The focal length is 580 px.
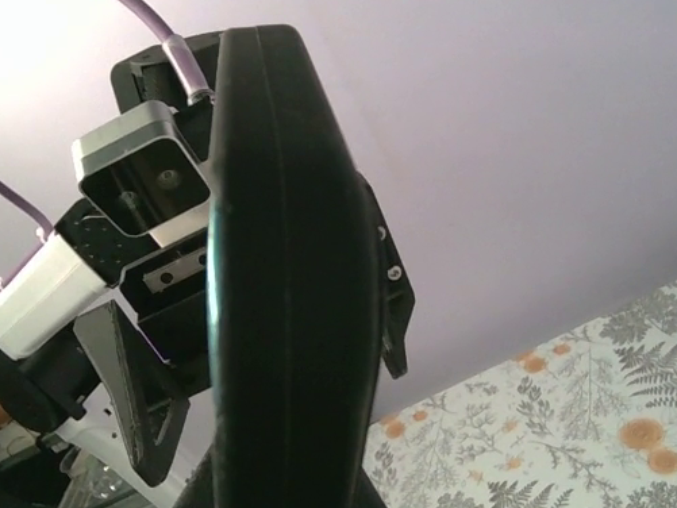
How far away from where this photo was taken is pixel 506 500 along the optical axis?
630 mm

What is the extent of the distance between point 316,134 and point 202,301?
0.734 feet

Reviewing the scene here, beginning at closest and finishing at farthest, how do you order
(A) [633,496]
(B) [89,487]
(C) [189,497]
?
(C) [189,497]
(A) [633,496]
(B) [89,487]

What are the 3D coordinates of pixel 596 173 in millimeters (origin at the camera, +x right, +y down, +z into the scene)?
(330, -104, 790)

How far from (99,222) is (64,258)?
6.8cm

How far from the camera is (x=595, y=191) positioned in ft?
2.622

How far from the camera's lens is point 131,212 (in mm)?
227

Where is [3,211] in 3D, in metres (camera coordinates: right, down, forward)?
(-0.465, -0.060, 0.757)

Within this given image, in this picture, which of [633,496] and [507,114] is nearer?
[633,496]

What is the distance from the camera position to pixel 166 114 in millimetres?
214

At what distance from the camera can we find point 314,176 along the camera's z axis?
2.23 inches

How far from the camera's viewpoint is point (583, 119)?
76.3 cm

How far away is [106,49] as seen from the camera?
686 millimetres

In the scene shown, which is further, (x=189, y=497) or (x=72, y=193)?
(x=72, y=193)

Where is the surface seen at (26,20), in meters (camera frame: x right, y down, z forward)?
(-0.378, -0.283, 0.667)

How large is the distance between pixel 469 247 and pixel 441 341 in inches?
5.81

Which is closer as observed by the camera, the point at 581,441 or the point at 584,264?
the point at 581,441

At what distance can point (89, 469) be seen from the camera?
1134 millimetres

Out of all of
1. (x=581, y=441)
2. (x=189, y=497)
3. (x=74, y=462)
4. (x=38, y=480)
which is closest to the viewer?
(x=189, y=497)

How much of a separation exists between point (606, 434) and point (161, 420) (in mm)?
555

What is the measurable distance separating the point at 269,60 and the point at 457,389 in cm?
79.2

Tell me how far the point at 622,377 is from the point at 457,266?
0.241 metres

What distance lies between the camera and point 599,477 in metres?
0.603
